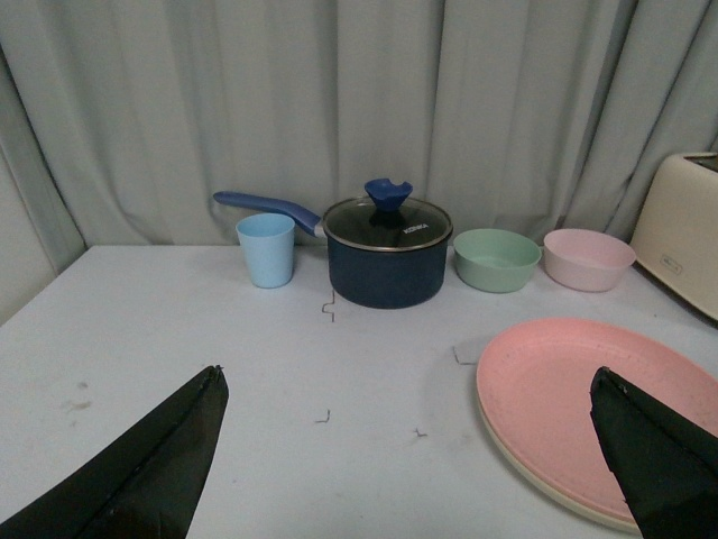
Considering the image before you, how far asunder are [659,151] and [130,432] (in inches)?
28.45

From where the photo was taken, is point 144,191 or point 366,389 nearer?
point 366,389

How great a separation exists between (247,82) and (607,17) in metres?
0.43

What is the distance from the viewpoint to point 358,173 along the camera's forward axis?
622 millimetres

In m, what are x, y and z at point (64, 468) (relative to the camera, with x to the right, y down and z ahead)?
(-0.247, 0.161, 0.372)

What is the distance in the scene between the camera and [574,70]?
554 mm

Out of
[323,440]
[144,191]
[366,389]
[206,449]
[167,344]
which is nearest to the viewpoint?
[206,449]

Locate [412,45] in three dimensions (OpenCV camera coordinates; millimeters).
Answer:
(64, -274, 529)

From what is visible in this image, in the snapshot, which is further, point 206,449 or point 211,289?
point 211,289

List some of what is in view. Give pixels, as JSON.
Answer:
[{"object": "pink plate", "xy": [583, 393]}]

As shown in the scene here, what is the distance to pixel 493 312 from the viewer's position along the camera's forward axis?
56.4 cm

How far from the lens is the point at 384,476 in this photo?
364 millimetres

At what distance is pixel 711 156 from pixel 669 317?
0.23m

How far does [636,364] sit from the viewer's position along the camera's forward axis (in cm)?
45.4

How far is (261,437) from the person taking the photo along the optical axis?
399 millimetres

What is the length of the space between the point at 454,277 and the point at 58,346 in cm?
50.4

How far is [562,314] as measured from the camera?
22.08 inches

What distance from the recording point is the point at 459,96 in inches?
22.05
